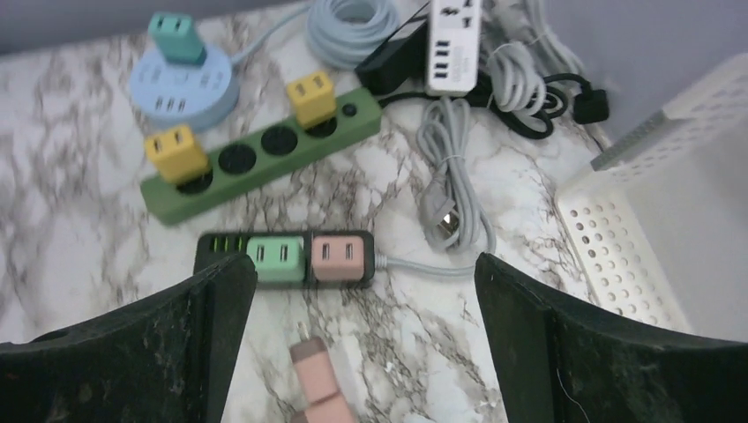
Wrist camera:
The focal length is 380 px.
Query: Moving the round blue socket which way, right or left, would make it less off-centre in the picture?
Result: Right
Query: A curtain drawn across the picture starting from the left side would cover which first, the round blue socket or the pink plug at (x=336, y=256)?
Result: The round blue socket
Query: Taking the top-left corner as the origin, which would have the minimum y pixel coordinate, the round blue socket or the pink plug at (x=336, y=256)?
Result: The round blue socket
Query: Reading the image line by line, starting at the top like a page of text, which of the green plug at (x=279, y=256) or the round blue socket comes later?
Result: The green plug
